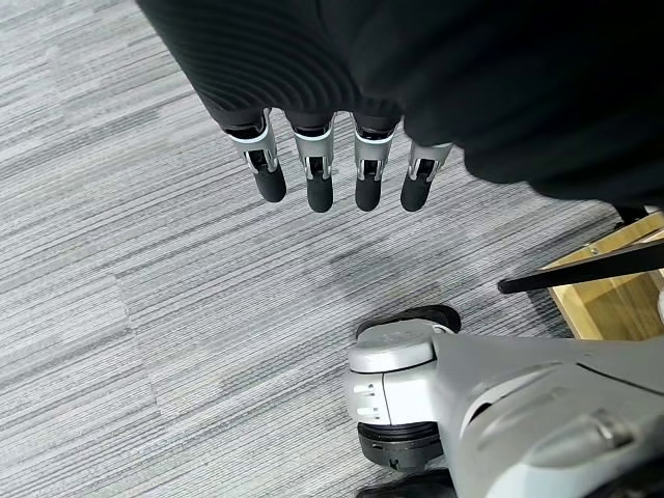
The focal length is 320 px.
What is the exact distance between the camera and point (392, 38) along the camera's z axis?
5.6 cm

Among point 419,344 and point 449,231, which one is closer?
point 419,344

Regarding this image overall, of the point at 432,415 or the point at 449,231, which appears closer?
the point at 432,415

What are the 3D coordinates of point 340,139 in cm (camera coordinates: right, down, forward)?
(0.3, -25.2, 63.9)

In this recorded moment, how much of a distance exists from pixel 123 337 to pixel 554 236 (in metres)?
0.795

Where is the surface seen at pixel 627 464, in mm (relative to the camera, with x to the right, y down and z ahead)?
(87, 60, 98)

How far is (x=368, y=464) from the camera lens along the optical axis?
542 mm

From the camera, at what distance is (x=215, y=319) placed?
576 mm

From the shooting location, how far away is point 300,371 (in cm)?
56.3

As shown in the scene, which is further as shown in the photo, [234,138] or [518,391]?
[518,391]

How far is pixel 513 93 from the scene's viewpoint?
0.057 m

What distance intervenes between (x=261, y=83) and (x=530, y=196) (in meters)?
0.667

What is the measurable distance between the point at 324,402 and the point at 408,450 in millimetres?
318

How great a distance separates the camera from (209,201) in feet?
2.013

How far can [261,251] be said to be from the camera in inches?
23.55

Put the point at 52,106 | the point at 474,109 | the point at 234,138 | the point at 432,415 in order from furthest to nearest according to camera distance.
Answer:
the point at 52,106, the point at 432,415, the point at 234,138, the point at 474,109

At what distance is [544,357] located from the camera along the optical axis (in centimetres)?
16.3

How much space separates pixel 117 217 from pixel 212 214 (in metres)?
0.172

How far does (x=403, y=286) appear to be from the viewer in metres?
0.591

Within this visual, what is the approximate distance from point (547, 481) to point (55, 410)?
71.7 centimetres

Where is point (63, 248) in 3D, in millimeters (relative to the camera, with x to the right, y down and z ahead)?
(-498, -35, 589)

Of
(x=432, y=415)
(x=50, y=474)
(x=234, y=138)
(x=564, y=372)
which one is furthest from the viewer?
(x=50, y=474)

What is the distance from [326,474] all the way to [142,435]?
0.312 metres
